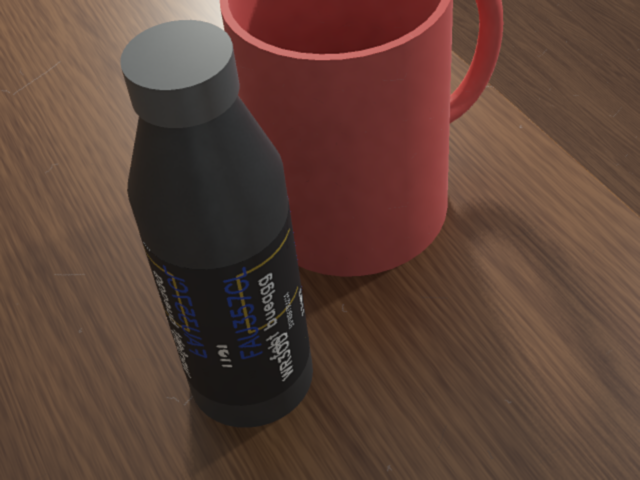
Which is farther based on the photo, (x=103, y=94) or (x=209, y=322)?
(x=103, y=94)

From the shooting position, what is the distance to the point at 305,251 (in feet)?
1.288

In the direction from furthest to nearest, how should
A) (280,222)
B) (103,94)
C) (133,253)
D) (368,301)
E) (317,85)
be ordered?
(103,94) > (133,253) > (368,301) > (317,85) > (280,222)

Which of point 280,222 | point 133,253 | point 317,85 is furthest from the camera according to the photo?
point 133,253

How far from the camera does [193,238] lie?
27.7 cm

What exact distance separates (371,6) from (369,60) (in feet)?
0.270

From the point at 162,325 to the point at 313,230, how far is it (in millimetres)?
72

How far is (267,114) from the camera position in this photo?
34.5cm

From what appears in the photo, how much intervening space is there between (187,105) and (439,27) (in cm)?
11.4

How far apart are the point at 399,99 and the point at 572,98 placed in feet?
4.003

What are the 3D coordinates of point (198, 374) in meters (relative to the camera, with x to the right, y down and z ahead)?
(-0.042, 0.046, 0.335)

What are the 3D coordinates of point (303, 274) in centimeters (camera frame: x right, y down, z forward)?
(-0.7, 1.4, 40.0)

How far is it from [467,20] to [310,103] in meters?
1.373

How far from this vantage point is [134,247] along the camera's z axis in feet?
1.370

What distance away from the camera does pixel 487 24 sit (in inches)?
15.58

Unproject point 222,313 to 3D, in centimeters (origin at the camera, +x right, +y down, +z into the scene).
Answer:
(-3.0, 2.3, 30.3)

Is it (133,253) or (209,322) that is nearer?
(209,322)

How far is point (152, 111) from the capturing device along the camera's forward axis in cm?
25.5

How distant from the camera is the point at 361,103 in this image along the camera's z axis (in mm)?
330

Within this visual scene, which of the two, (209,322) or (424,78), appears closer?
(209,322)

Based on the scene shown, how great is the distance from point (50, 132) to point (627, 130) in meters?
1.128

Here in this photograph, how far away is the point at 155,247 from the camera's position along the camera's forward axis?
0.945ft

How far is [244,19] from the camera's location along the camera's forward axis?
14.52 inches
